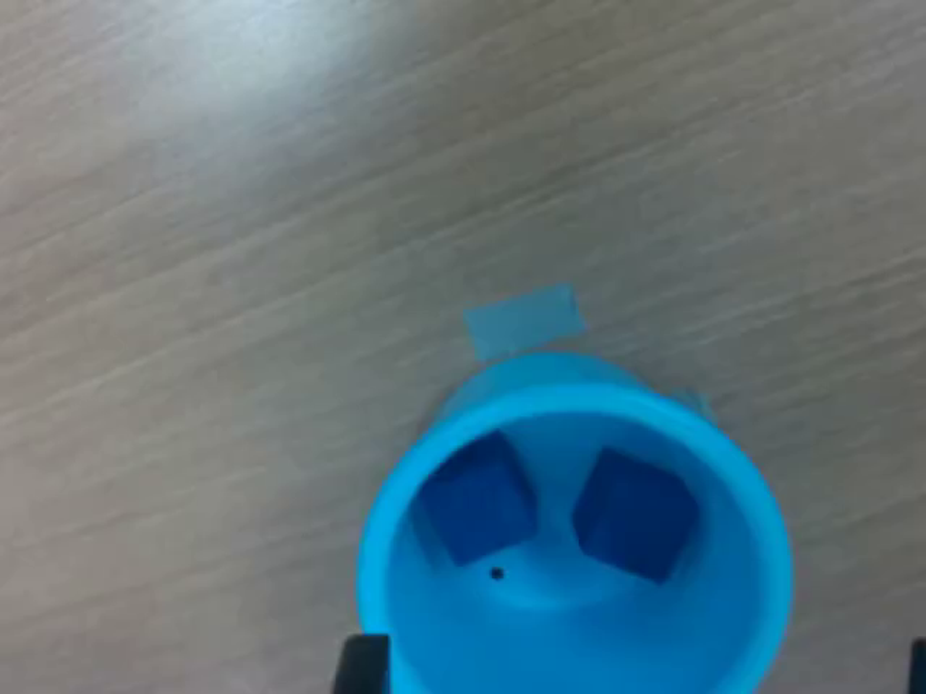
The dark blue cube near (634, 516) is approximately 33 mm in width.
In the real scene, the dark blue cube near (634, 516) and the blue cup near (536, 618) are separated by 52 mm, point to point.
